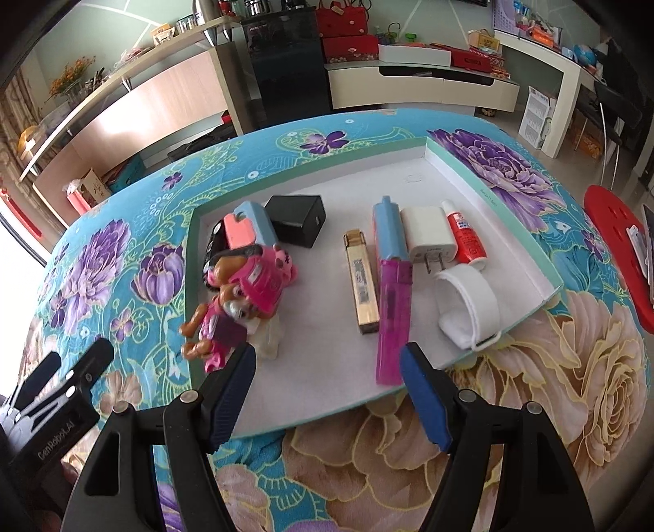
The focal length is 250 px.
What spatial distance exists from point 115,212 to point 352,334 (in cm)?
47.7

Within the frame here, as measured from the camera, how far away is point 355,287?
173 millimetres

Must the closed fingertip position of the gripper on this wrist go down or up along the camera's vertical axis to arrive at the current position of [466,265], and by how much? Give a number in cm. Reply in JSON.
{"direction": "up", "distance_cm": 4.7}

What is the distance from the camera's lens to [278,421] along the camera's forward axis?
0.153 meters

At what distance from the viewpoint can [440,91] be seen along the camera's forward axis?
1.005 meters

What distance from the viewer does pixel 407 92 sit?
3.342 feet

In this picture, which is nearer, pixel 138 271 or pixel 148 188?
pixel 138 271

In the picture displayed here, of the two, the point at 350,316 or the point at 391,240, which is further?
the point at 350,316

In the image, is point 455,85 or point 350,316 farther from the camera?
point 455,85

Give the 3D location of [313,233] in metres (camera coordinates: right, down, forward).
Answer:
(-0.011, -0.042, 0.220)

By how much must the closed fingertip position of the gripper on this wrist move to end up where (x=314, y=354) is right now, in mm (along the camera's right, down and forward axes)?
(-9, 15, 45)

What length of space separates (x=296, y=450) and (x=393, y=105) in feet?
5.079

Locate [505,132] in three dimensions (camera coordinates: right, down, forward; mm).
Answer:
(342, -282, 321)

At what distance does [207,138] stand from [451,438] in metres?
1.205

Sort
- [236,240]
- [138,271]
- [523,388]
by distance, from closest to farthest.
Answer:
1. [523,388]
2. [236,240]
3. [138,271]

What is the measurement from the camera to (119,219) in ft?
1.040

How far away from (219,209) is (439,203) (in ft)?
0.780

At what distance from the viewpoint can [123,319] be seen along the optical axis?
0.215 meters

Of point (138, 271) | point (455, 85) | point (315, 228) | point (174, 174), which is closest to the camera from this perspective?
point (315, 228)

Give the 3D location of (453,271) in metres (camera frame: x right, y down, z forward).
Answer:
(0.080, -0.006, 0.144)

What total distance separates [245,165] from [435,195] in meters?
0.249

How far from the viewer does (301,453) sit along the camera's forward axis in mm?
138

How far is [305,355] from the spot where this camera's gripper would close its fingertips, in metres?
0.051

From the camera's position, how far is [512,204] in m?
0.219

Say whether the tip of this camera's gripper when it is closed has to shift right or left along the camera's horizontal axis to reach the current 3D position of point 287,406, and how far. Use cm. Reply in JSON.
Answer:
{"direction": "left", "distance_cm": 2.7}

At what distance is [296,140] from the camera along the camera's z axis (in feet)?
1.062

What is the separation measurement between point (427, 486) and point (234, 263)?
0.189 m
